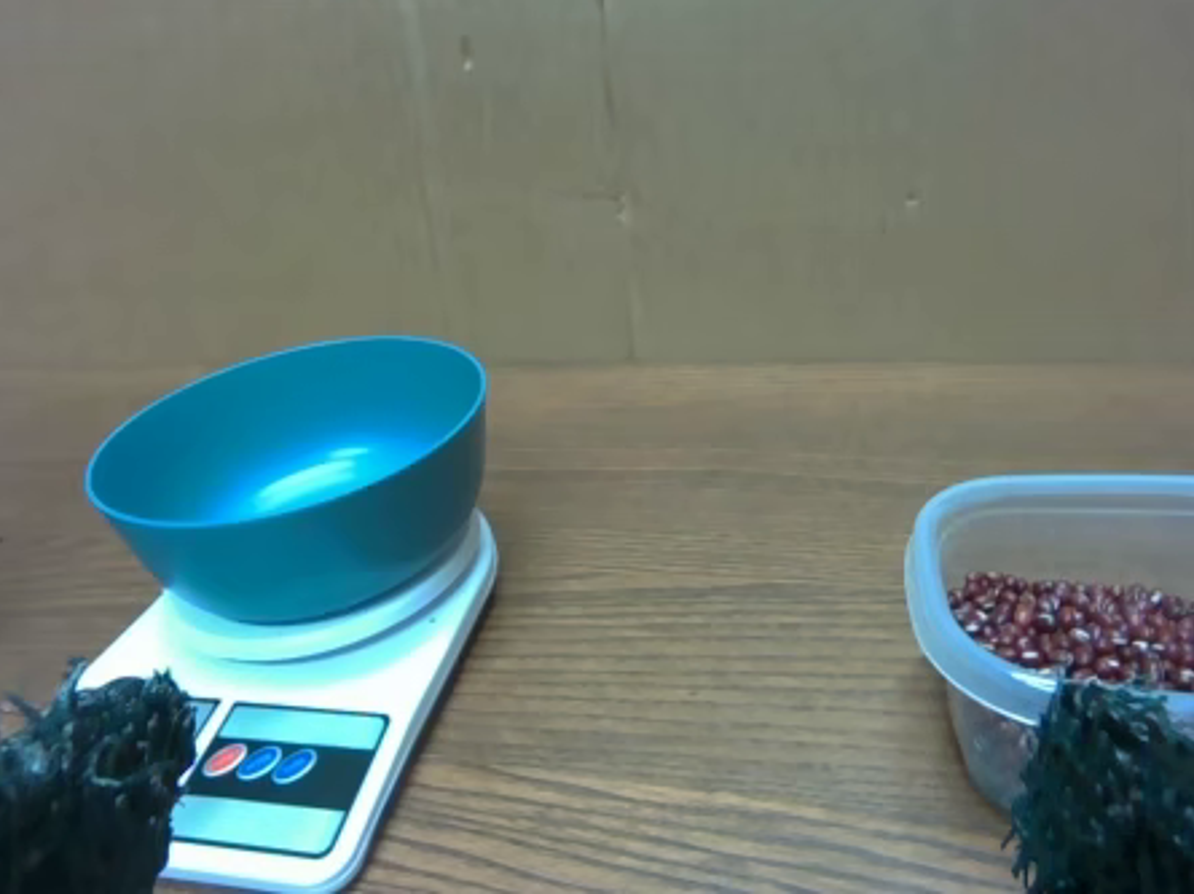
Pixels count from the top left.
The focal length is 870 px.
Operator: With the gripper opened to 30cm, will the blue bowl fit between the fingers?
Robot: Yep.
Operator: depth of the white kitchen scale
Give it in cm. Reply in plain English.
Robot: It's about 33.6cm away.
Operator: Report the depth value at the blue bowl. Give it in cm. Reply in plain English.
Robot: I'd estimate 43.9cm.
